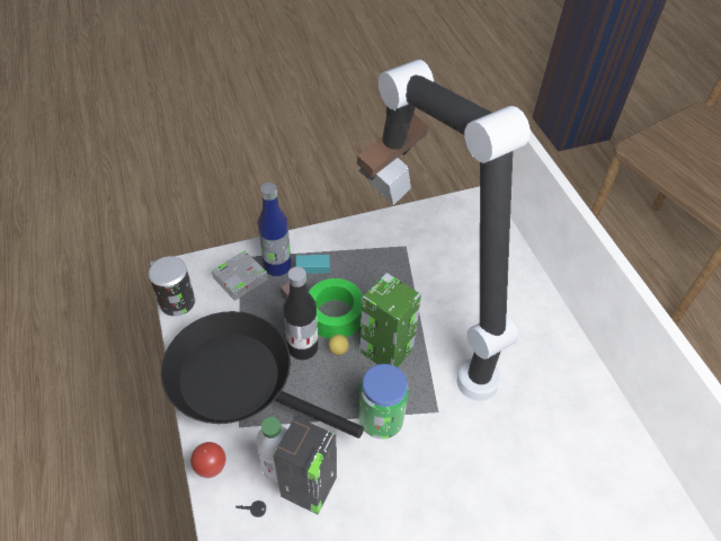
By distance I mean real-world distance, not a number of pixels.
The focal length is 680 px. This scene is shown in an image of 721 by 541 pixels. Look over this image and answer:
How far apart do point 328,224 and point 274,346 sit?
1.147 feet

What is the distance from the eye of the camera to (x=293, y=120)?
9.045ft

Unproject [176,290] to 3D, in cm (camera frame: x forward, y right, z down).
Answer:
(129.4, -35.7, 3.8)

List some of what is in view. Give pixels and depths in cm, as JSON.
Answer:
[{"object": "pan", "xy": [234, 372], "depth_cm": 127.8}, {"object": "box", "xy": [389, 321], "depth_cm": 116.9}, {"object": "bottle", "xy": [274, 233], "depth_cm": 132.5}, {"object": "can", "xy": [171, 285], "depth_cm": 127.9}]

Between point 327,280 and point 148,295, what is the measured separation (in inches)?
40.81

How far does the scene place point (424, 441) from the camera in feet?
3.965

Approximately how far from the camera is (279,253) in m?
1.374

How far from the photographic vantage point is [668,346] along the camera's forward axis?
1.118 m

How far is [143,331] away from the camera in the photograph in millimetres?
2100

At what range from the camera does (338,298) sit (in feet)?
4.555

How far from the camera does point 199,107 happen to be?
279.6 cm

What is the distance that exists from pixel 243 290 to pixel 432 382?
0.424 meters

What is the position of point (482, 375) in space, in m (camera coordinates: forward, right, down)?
(1.218, 0.217, 0.188)

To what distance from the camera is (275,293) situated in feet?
4.599

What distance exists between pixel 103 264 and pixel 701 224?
208.3 centimetres

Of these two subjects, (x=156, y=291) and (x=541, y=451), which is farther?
(x=156, y=291)

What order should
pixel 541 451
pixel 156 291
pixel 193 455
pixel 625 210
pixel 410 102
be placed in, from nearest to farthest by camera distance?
pixel 410 102
pixel 193 455
pixel 541 451
pixel 156 291
pixel 625 210
